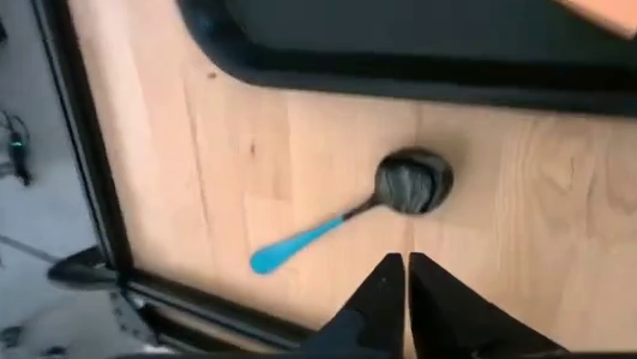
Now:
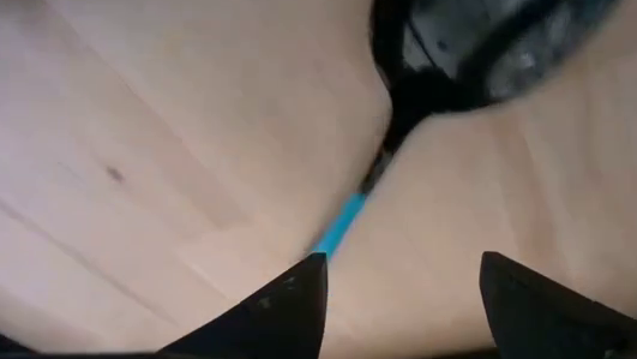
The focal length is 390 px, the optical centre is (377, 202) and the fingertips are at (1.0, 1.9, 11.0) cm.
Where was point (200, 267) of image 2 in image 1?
[251, 211]
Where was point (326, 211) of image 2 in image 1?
[324, 217]
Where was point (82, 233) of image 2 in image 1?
[213, 163]
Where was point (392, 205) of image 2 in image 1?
[352, 231]
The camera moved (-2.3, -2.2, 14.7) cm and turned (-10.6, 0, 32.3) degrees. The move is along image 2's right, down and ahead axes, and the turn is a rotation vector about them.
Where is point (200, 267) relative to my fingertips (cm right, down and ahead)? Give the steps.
Match in image 1: (251, 211)
Lens distortion: small
With the camera's turn undone = (251, 211) rotated by (10.6, 0, -32.3) degrees = (256, 208)
Shift in y = 208 − 267 = -59 px
Pixels from centre = 208 − 202 = 6 px
Depth = (focal length × move down − pixels from centre × move ahead) / shift = (390 × (-2.2) − 6 × 14.7) / (-59) = (-858 − 88.2) / (-59) = -946.2 / (-59) = 16.0 cm
Right of the camera = (x − centre x) × depth / focal length = (200 − 377) × 16.0 / 390 = -7.3 cm
Down from the camera = (y − centre y) × depth / focal length = (267 − 202) × 16.0 / 390 = 2.7 cm
Offset = (right, down, depth) − fingertips = (-7.3, 2.7, 16.0) − (1.0, 1.9, 11.0) = (-8.3, 0.8, 5.0) cm
Between the fingers? no
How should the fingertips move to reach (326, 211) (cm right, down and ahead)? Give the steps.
Match in image 1: (324, 217)
Lens distortion: small
With the camera's turn undone = (324, 217) rotated by (10.6, 0, -32.3) degrees = (320, 175)
Shift in y = 175 − 211 = -36 px
Pixels from centre = 175 − 202 = -27 px
Depth = (focal length × move down − pixels from centre × move ahead) / shift = (390 × (-2.2) − (-27) × 14.7) / (-36) = (-858 − (-396.9)) / (-36) = -461.1 / (-36) = 12.8 cm
Right of the camera = (x − centre x) × depth / focal length = (326 − 377) × 12.8 / 390 = -1.7 cm
Down from the camera = (y − centre y) × depth / focal length = (211 − 202) × 12.8 / 390 = 0.3 cm
Offset = (right, down, depth) − fingertips = (-1.7, 0.3, 12.8) − (1.0, 1.9, 11.0) = (-2.7, -1.6, 1.8) cm
Between the fingers? no
